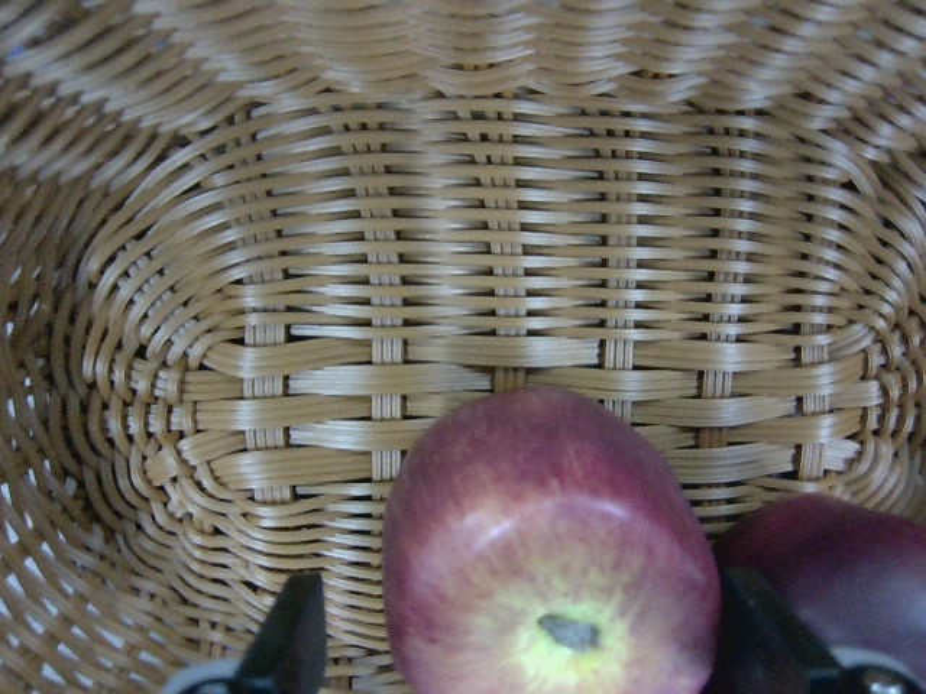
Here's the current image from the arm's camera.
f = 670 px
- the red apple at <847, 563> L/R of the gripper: right
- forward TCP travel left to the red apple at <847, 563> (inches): 0.2
